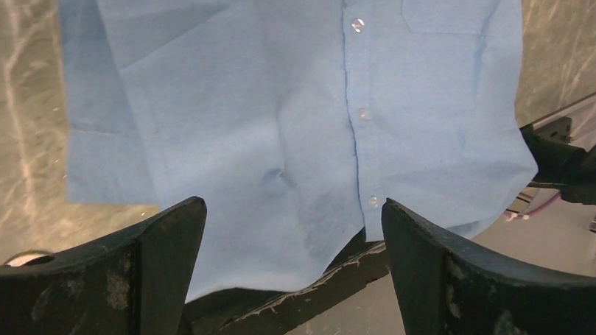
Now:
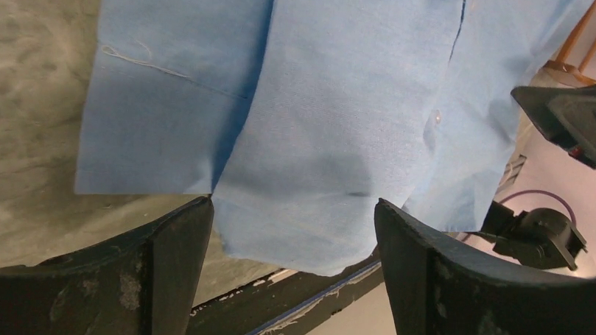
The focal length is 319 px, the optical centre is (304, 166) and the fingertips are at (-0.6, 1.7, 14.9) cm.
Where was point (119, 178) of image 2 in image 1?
[103, 193]
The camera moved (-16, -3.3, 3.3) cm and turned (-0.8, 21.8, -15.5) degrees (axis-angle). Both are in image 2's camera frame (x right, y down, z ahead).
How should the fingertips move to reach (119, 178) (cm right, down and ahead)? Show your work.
Match in image 1: (103, 193)
Lens distortion: small
With the camera's turn undone = (103, 193) rotated by (0.8, -21.8, 15.5) degrees = (-133, 99)
Parallax in x = -133 − 119 = -252 px
Pixels from centre = -133 − 304 = -437 px
Depth = (focal length × move right − pixels from centre × move ahead) / parallax = (319 × (-16) − (-437) × 3.3) / (-252) = (-5104 − (-1442.1)) / (-252) = -3661.9 / (-252) = 14.5 cm
Right of the camera = (x − centre x) × depth / focal length = (119 − 304) × 14.5 / 319 = -8.4 cm
Down from the camera = (y − centre y) × depth / focal length = (178 − 166) × 14.5 / 319 = 0.5 cm
Offset = (right, down, depth) − fingertips = (-8.4, 0.5, 14.5) − (-0.6, 1.7, 14.9) = (-7.8, -1.2, -0.4) cm
Would closing now pinch that exact spot? no
